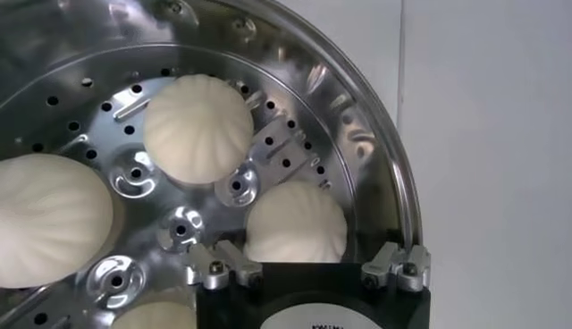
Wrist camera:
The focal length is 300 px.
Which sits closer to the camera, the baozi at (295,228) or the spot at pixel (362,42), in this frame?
The baozi at (295,228).
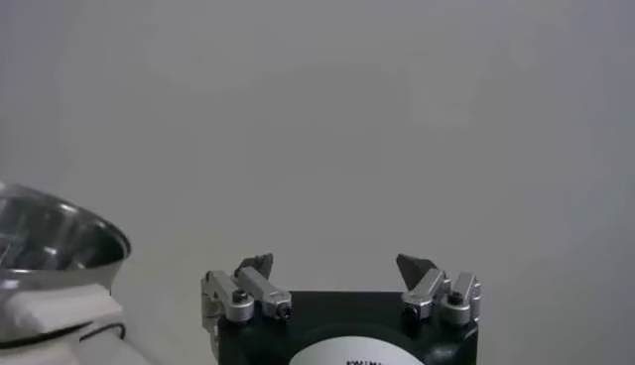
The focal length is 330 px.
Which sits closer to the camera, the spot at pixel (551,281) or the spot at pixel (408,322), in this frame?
The spot at pixel (408,322).
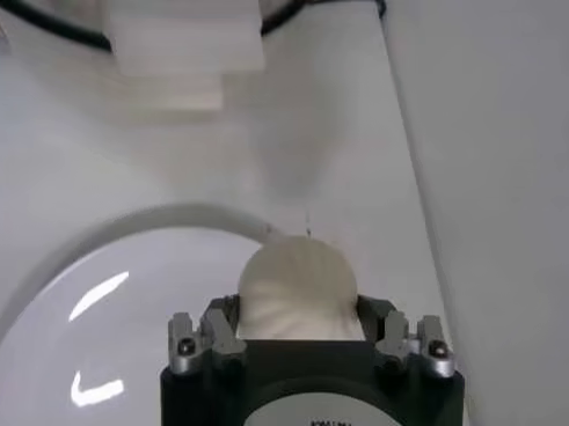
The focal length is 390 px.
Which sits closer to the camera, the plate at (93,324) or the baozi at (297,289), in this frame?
The baozi.
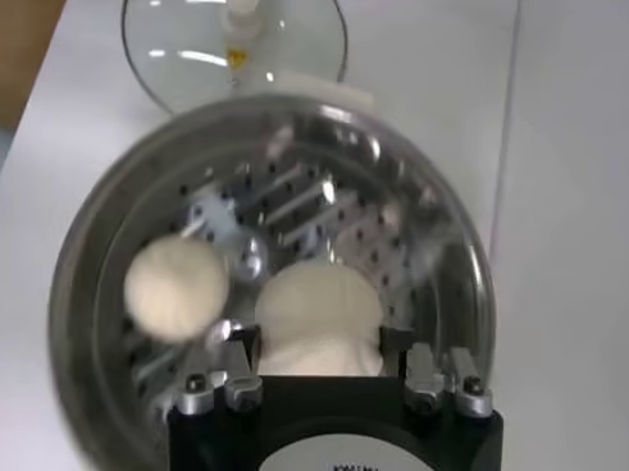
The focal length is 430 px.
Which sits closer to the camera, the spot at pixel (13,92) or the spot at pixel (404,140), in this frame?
The spot at pixel (404,140).
